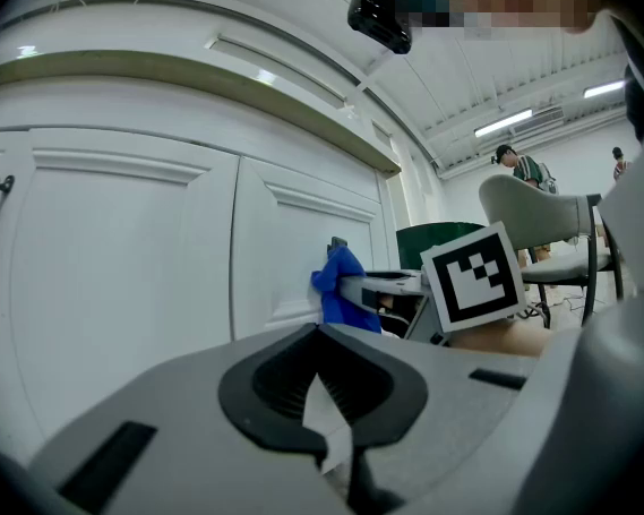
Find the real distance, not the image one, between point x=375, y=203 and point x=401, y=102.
Roughly 292.5 cm.

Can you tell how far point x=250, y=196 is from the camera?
17.6 cm.

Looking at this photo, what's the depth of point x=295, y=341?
Around 8.6 cm.

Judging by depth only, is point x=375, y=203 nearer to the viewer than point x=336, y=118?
No

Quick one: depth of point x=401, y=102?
Estimated at 187.4 cm.

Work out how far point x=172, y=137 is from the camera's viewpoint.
Roughly 12.1 cm from the viewpoint.

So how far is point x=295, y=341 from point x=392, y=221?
~36.4 cm

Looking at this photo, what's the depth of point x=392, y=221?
37.7 cm or so.

